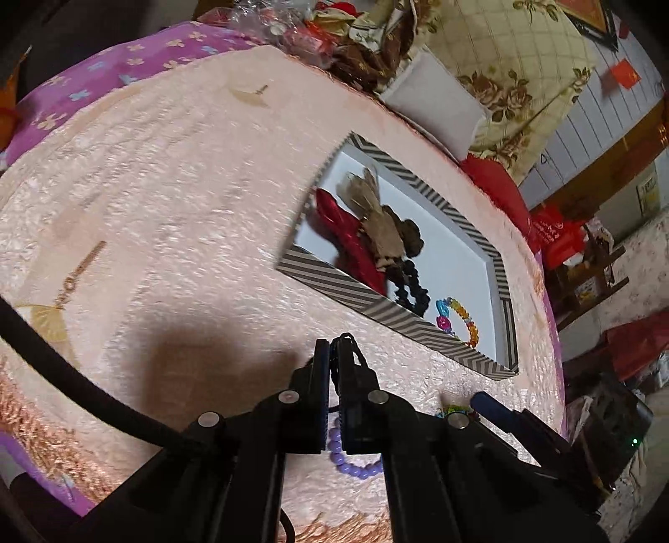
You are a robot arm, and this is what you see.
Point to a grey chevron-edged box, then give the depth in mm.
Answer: column 334, row 288, 198 millimeters
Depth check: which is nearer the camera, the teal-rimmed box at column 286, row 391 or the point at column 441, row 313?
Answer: Teal-rimmed box not visible.
